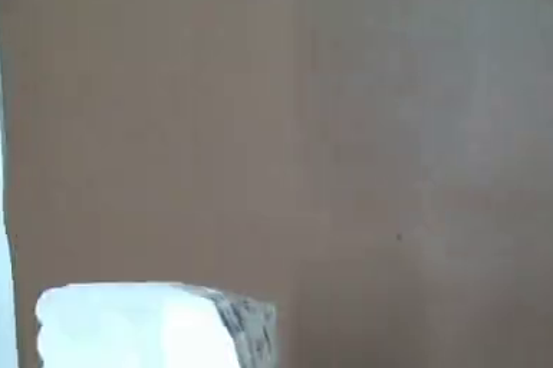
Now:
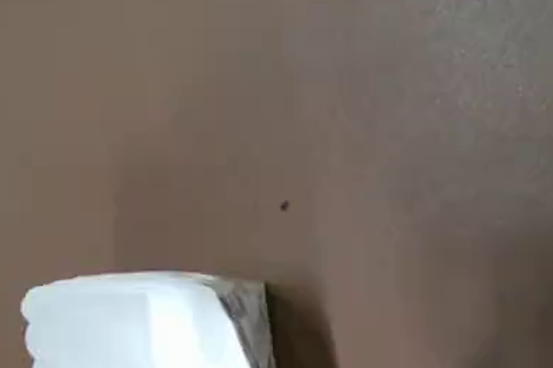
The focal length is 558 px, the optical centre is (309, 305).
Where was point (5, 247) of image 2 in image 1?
[201, 213]
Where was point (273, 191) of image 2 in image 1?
[399, 229]
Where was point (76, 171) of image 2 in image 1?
[272, 183]
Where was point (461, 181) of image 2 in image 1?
[501, 252]
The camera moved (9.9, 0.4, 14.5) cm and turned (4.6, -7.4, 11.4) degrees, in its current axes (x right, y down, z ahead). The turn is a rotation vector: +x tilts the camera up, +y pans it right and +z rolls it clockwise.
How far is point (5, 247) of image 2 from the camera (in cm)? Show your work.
Same point in image 1: (201, 213)
Lens distortion: small
Without the rotation = (201, 213) rotated by (-4.6, 7.4, -11.4) degrees = (263, 275)
Disparity in x = 263 - 5 = 258 px
Pixels from centre = 263 - 309 = -46 px
Depth = (focal length × move right - pixels from centre × move ahead) / disparity = (558 × 9.9 - (-46) × 14.5) / 258 = (5524.2 - (-667)) / 258 = 6191.2 / 258 = 24.0 cm
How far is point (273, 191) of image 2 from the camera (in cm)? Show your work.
Same point in image 1: (399, 229)
Lens distortion: small
Without the rotation = (399, 229) rotated by (-4.6, 7.4, -11.4) degrees = (460, 249)
Disparity in x = 460 - 273 = 187 px
Pixels from centre = 460 - 309 = 151 px
Depth = (focal length × move right - pixels from centre × move ahead) / disparity = (558 × 9.9 - 151 × 14.5) / 187 = (5524.2 - 2189.5) / 187 = 3334.7 / 187 = 17.8 cm
